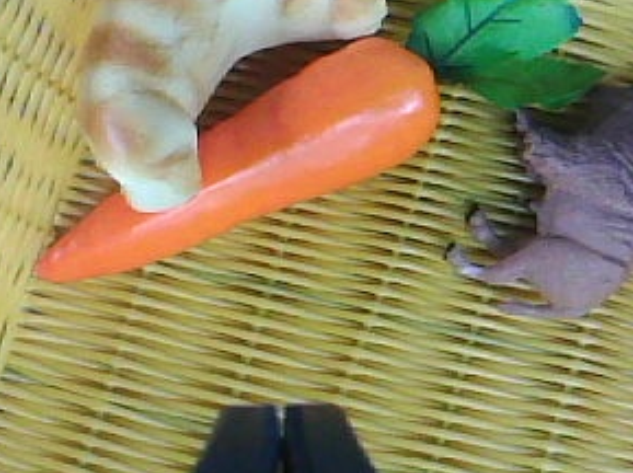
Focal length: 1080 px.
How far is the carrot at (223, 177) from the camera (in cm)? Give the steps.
Real size ≈ 14.2 cm
Edge pixels: (38, 270), (432, 73)
Apparent size = sqrt((432 - 38)^2 + (270 - 73)^2) = 441 px
Distance = focal length * real size / apparent size = 1080 * 14.2 / 441 = 34.8 cm
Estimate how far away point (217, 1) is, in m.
0.34
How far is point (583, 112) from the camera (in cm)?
35.7
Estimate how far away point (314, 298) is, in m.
0.36
